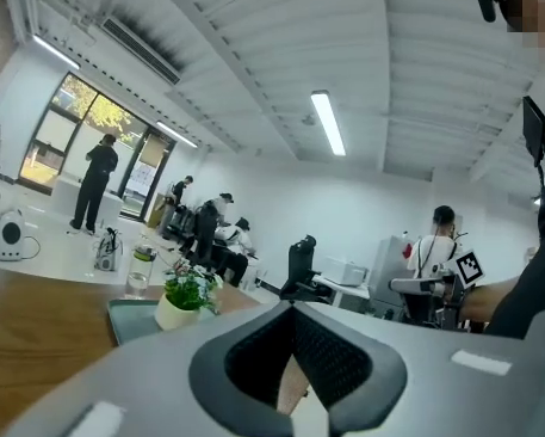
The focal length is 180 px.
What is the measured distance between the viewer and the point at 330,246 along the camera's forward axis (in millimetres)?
3017

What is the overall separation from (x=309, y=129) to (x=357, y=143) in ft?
2.80

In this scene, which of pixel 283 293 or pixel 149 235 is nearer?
pixel 283 293

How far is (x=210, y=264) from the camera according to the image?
91.80 inches

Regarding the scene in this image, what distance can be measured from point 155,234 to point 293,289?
149.90 inches

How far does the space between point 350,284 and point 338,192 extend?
6.000 ft

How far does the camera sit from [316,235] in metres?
3.18

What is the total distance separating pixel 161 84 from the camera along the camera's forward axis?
220.0 cm

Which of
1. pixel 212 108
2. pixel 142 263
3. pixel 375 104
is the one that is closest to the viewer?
pixel 142 263

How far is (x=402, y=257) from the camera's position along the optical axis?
1.91m

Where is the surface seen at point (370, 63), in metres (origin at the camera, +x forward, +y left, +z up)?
(1.281, -0.934, 1.541)

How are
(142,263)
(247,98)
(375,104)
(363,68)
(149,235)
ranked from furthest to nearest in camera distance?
(149,235), (247,98), (375,104), (363,68), (142,263)

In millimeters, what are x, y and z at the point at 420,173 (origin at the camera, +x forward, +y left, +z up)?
(2517, -2592, 788)

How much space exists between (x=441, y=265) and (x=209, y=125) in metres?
4.52

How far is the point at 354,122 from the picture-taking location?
2222 mm

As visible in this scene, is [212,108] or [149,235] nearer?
[212,108]

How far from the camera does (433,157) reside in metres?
2.06

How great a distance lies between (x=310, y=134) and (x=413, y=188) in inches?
80.96

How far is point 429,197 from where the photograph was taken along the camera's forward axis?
7.515ft

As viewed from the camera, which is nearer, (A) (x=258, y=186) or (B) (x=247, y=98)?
(B) (x=247, y=98)

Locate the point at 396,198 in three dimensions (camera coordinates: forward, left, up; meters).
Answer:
(2.648, -2.112, 0.332)

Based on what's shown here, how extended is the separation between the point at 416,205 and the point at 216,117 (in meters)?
4.17

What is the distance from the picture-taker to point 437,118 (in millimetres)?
1460
